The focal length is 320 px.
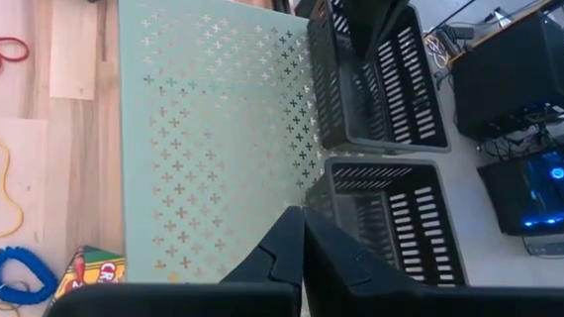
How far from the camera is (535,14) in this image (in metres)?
1.93

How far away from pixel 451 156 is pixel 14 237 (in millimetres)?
2229

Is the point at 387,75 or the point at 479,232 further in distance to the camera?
the point at 479,232

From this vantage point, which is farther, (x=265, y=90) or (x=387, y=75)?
(x=387, y=75)

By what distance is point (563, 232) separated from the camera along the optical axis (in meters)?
1.92

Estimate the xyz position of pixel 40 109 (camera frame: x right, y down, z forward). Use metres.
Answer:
(-0.249, -0.050, 0.322)

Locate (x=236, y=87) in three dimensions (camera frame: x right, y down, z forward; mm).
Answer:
(-37, -58, 263)

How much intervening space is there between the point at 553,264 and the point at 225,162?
289.3cm

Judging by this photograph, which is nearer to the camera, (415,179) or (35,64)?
(415,179)

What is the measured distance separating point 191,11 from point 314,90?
0.409 ft

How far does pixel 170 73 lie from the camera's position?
239 mm

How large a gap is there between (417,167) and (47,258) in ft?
1.11

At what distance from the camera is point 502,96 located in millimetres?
1964

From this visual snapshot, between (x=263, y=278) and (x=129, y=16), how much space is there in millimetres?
244

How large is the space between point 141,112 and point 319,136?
146 mm

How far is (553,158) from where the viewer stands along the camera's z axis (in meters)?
1.90

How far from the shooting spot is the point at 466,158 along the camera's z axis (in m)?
2.13

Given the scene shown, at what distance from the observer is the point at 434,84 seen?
0.963 ft

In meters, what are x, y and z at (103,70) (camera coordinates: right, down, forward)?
(-0.206, -0.101, 0.365)

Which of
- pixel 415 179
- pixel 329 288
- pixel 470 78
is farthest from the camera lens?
pixel 470 78

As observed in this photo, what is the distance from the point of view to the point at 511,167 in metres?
2.05

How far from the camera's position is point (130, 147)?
0.686 feet

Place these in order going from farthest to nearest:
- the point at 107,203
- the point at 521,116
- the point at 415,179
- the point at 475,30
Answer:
the point at 475,30
the point at 521,116
the point at 107,203
the point at 415,179
